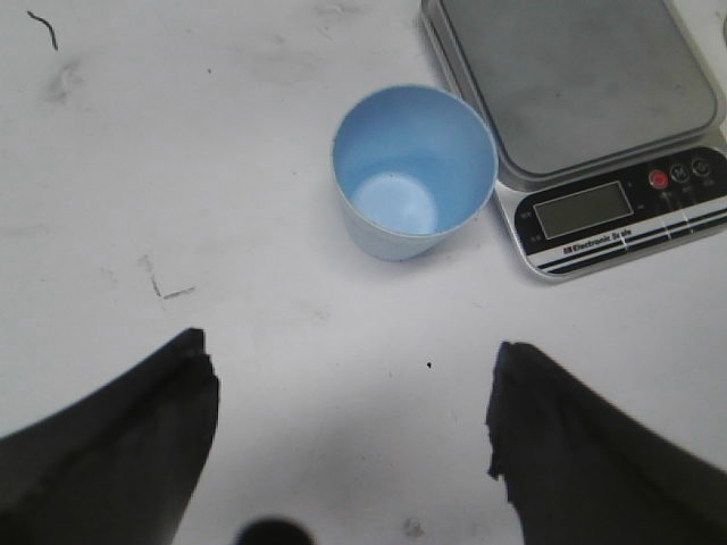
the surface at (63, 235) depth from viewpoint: 31.1 centimetres.
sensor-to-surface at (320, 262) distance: 31.8 centimetres.
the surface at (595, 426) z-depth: 8.2 centimetres.
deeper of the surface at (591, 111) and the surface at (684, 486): The surface at (591, 111).
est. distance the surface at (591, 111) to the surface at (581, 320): 11.8 centimetres.
